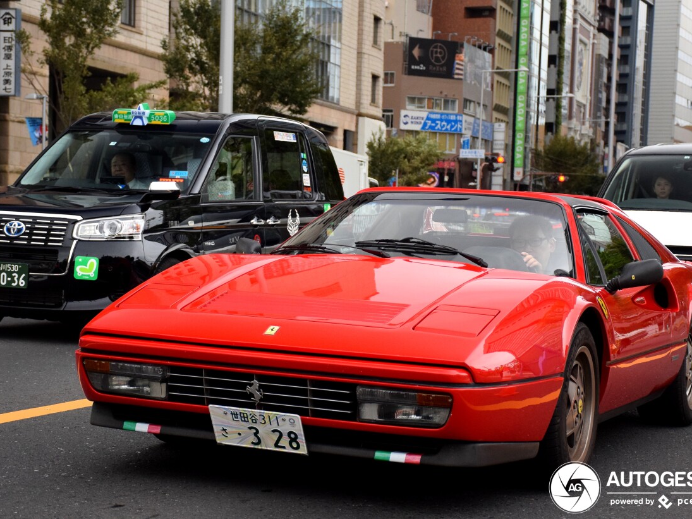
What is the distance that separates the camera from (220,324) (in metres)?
4.22

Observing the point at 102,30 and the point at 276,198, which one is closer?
the point at 276,198

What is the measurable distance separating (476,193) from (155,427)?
2072 millimetres

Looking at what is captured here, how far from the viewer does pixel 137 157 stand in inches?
385

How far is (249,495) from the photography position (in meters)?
4.34

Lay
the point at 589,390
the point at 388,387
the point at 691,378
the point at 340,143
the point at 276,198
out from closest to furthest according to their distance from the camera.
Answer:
the point at 388,387, the point at 589,390, the point at 691,378, the point at 276,198, the point at 340,143

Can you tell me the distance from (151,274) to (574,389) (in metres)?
4.92

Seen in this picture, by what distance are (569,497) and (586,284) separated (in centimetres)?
103

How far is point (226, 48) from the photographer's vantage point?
70.5 feet

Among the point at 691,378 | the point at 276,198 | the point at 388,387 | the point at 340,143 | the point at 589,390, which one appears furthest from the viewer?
the point at 340,143

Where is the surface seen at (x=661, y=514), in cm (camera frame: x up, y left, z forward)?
(-98, -121, 446)

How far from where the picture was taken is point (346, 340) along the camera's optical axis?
402 cm

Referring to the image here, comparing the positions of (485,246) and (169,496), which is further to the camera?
(485,246)

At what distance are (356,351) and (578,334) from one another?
1.03m

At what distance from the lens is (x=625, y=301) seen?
532 cm

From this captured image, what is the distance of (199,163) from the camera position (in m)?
9.61

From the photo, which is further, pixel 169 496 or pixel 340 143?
pixel 340 143

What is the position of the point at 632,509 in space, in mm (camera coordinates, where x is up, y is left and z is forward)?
(-965, -1106, 4481)

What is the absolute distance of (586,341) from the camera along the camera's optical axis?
4.65 meters

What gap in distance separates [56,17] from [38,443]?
2012 centimetres

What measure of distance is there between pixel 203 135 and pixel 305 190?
4.95ft

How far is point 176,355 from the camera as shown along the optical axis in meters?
4.17

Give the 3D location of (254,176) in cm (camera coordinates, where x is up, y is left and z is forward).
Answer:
(74, 81, 1024)
